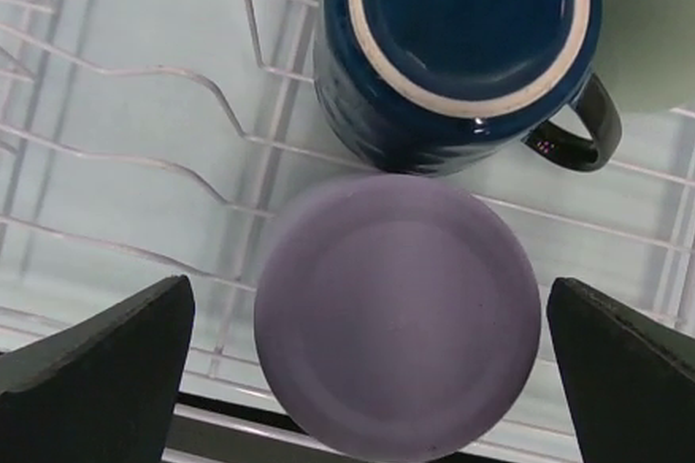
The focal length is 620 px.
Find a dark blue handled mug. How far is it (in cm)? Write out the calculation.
Location: (460, 13)
Endpoints: (320, 21), (601, 15)
Apparent size = √((601 - 320)² + (21 - 15)²) = 281 px
True size ≈ 8.1 cm
Distance = focal length · true size / apparent size = 620 · 8.1 / 281 = 17.9 cm
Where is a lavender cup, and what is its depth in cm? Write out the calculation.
Location: (397, 300)
Endpoints: (397, 175), (397, 462)
Apparent size = 462 - 175 = 287 px
True size ≈ 6.0 cm
Distance = focal length · true size / apparent size = 620 · 6.0 / 287 = 13.0 cm
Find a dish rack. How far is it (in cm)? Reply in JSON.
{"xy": [91, 121], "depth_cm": 27.3}
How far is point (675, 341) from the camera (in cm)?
10.1
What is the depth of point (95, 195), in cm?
27.4
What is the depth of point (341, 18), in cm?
17.2
